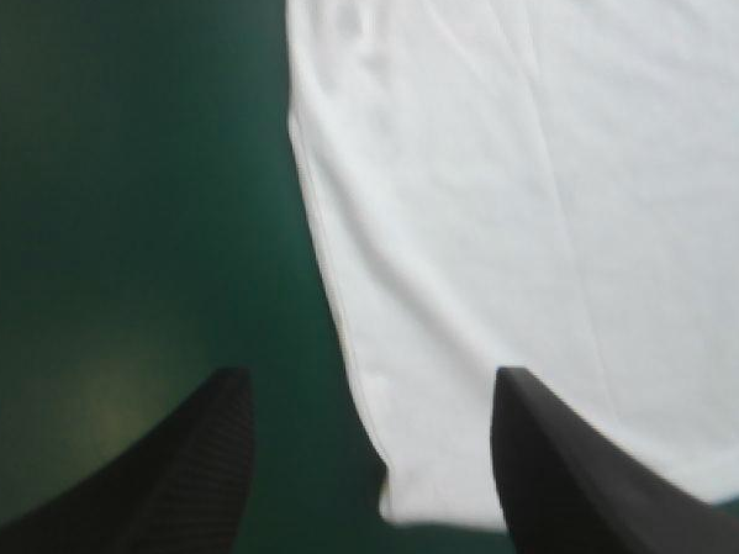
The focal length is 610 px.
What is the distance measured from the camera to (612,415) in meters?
0.31

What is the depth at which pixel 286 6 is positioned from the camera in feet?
1.06

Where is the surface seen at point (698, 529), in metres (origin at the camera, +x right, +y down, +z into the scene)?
(0.036, 0.027, 0.068)

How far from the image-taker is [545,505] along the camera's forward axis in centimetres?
9.2

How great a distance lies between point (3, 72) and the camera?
32.2cm

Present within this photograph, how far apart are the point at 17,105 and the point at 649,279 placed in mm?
341

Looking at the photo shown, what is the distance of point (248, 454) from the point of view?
117 millimetres

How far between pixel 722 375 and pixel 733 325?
0.03 m

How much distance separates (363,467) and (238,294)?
0.352 feet

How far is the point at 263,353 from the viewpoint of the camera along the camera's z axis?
31.2 centimetres

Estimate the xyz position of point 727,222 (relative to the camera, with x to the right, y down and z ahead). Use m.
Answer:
(0.185, -0.028, 0.318)

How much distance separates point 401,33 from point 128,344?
0.21m

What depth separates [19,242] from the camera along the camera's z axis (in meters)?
0.31

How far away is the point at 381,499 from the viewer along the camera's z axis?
0.31m

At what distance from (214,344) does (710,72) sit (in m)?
0.30

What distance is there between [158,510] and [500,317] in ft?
0.84

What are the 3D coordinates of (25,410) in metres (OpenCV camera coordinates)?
(-0.170, 0.066, 0.308)

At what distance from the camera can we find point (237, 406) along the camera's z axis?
4.22 inches
